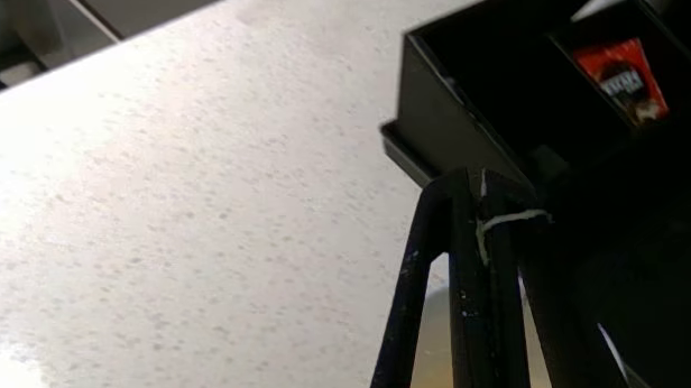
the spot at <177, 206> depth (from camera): 43.9 cm
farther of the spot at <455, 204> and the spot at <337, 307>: the spot at <337, 307>
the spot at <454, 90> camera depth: 38.5 cm
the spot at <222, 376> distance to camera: 36.5 cm
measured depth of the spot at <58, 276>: 40.6 cm
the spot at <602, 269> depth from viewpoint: 40.1 cm
